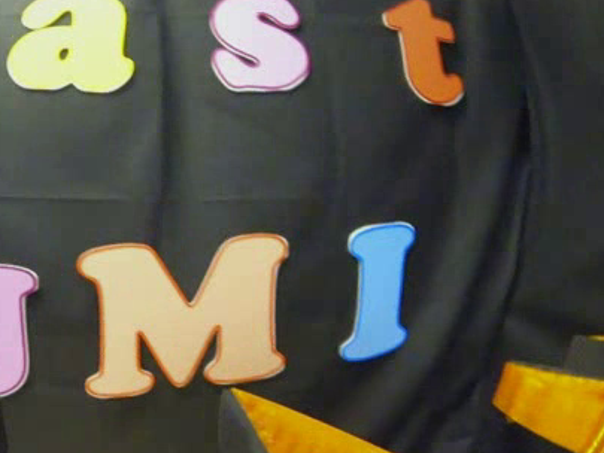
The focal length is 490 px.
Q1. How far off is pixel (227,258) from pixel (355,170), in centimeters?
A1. 30

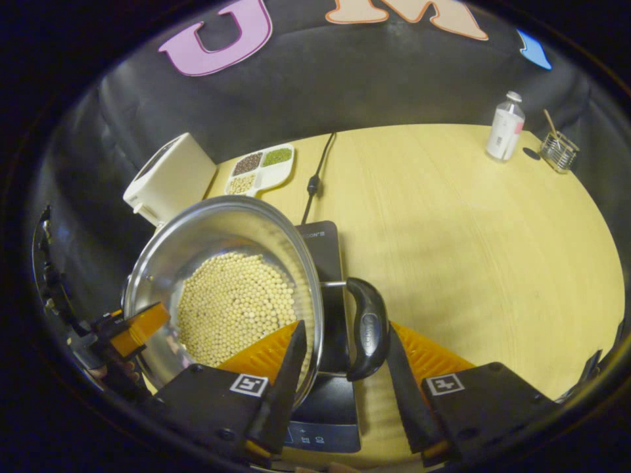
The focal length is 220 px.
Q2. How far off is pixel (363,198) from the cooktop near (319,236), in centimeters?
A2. 13

